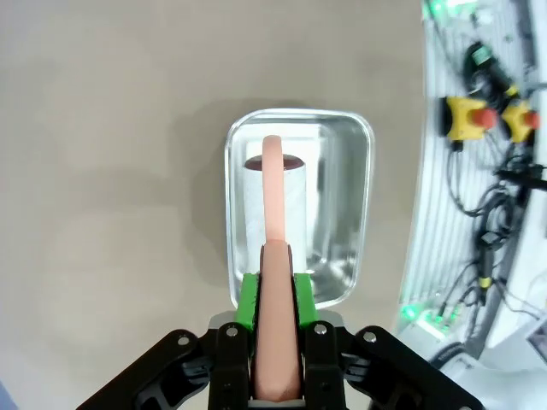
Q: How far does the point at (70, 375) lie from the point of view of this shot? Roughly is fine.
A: 296 millimeters
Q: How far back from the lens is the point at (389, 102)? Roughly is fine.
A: 319 millimeters
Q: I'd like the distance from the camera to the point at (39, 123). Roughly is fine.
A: 222 millimeters
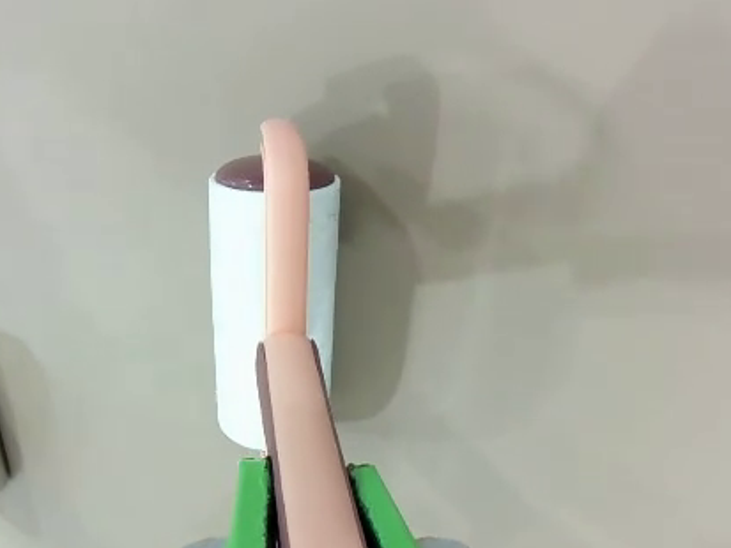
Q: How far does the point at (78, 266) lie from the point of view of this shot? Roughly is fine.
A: 326 millimeters
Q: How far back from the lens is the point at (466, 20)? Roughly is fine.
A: 205 millimeters
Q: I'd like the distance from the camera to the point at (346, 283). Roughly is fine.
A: 254 millimeters
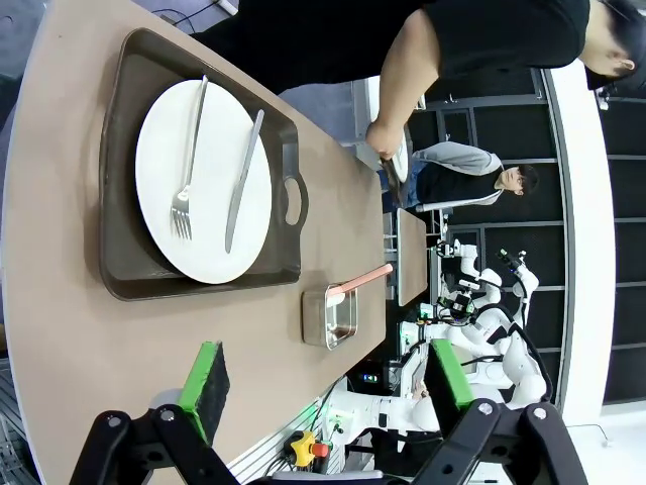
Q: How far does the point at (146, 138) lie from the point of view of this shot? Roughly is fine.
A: 341 millimeters
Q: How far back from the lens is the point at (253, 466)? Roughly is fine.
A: 748 millimeters
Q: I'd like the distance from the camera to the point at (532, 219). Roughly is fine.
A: 3759 millimeters
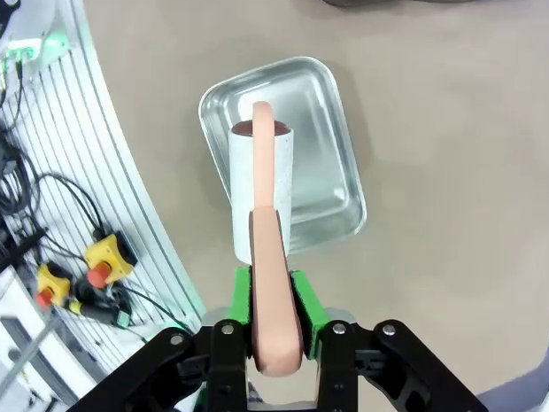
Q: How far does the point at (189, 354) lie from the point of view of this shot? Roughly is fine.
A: 99 millimeters
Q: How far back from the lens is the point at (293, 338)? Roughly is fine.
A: 107 millimeters
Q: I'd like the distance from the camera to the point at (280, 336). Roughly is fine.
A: 107 millimeters
